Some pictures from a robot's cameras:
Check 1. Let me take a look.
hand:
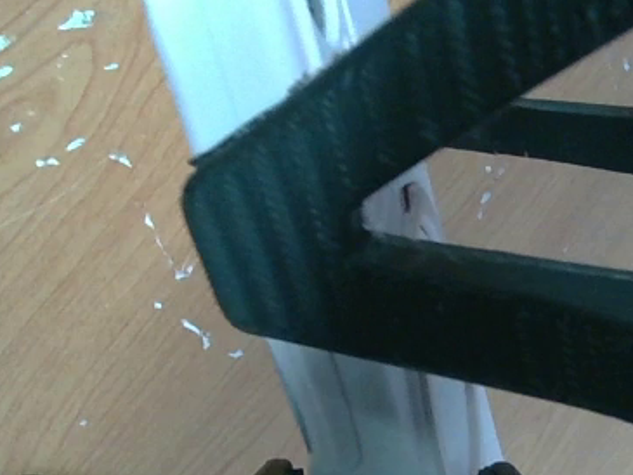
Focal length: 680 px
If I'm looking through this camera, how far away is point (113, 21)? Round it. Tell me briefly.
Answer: Its depth is about 10 in.
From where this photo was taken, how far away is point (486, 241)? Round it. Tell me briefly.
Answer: 15 in or so.
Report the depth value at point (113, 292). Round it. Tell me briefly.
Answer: It's about 12 in away.
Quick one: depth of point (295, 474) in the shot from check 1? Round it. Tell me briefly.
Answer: 3 in or so.
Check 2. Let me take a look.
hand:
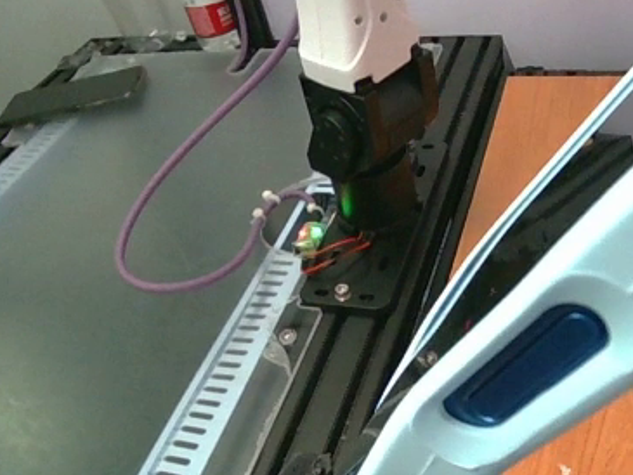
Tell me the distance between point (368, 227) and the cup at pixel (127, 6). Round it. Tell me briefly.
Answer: Somewhere around 21 in.
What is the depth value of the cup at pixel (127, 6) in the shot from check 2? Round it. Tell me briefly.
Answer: 34 in from the camera.
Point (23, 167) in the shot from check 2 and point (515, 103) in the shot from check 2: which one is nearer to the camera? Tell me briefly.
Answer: Point (515, 103) in the shot from check 2, I think.
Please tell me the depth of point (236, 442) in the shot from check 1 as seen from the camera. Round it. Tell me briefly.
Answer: 14 in or so.
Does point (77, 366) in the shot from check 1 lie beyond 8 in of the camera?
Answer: Yes
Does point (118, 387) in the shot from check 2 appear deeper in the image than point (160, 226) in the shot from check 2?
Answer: No
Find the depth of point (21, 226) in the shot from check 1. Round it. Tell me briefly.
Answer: Maybe 11 in.
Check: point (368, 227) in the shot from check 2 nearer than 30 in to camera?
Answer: Yes
